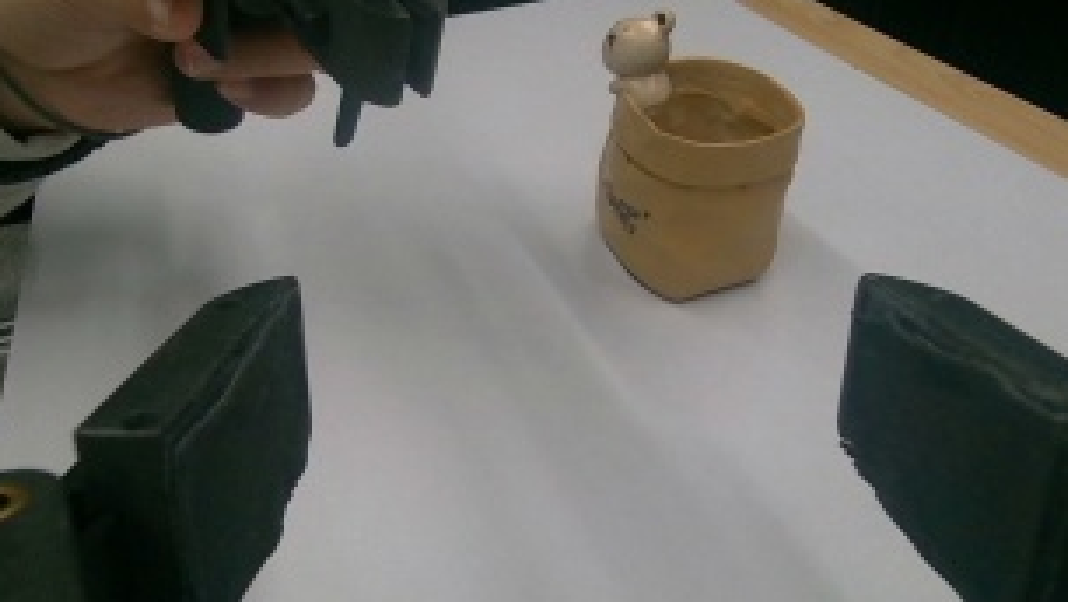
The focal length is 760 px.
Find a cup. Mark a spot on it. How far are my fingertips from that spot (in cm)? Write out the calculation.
Where the fingertips would meet: at (567, 317), depth ~ 11.2 cm
Cup: at (698, 183), depth ~ 28.4 cm
Forward = object depth - fingertip depth = 28.4 - 11.2 = 17.2 cm
Right of the fingertips ~ 6.3 cm
Down from the fingertips ~ -4.0 cm
Total distance = sqrt(forward**2 + right**2 + down**2) = sqrt(17.2**2 + 6.3**2 + (-4.0)**2) = 18.7 cm
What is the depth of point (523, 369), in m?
0.29
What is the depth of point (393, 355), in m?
0.30
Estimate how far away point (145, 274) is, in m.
0.34
